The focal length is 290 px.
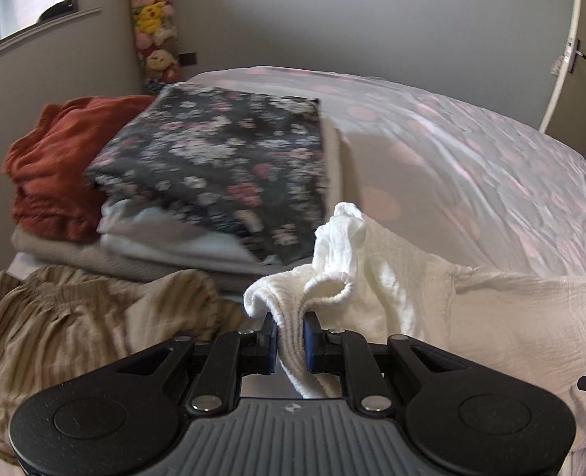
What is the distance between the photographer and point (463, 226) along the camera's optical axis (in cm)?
39.7

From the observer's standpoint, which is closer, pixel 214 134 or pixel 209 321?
pixel 209 321

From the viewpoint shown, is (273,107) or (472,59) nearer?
(273,107)

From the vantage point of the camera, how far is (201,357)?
0.278ft

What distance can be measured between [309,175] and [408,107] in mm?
617

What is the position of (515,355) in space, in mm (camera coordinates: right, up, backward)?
(247, -126, -227)

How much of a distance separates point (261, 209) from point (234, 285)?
0.103 metres

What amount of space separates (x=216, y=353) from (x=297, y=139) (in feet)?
0.912

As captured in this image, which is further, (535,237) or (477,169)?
(477,169)

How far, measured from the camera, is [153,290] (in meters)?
0.243

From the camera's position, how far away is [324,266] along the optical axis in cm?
15.1

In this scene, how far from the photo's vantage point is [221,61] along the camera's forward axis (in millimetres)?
1597

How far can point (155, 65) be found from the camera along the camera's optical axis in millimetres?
1409

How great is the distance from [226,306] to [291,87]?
69.2cm

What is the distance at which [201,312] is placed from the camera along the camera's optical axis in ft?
0.780

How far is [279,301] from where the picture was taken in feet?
0.417

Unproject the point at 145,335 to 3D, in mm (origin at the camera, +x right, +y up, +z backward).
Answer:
(-123, -80, -207)

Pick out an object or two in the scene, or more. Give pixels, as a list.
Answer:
- white garment (368, 262)
